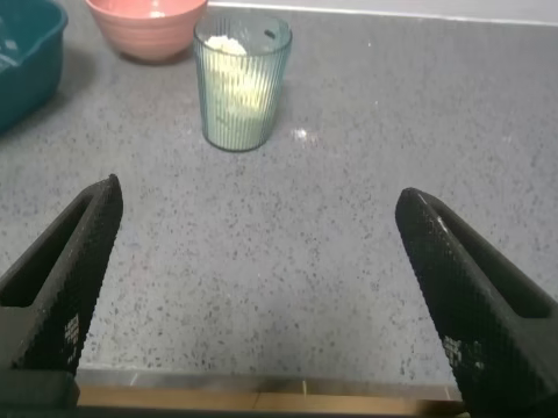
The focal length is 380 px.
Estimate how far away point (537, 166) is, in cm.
38.5
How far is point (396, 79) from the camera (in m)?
0.48
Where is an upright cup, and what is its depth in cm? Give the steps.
Location: (242, 80)
Edges: (198, 81), (283, 81)
Apparent size = 283 − 198 = 85 px
Real size ≈ 7.7 cm
Distance from the camera = focal length × real size / apparent size = 380 × 7.7 / 85 = 34.4 cm
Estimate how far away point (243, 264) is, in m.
0.30
